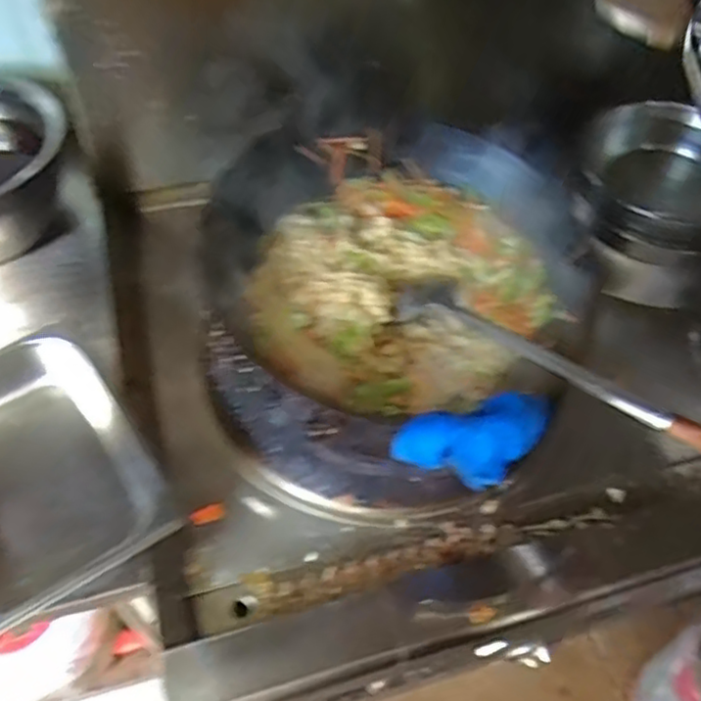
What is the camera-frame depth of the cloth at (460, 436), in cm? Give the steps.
Edge pixels: (389, 453), (551, 410)
Actual size across the view ≈ 17.3 cm
Size in pixels = √((551 − 389)² + (453 − 410)²) = 168 px
Focal length ≈ 680 px
Distance = focal length × actual size ÷ size in pixels = 680 × 17.3 ÷ 168 = 70.0 cm
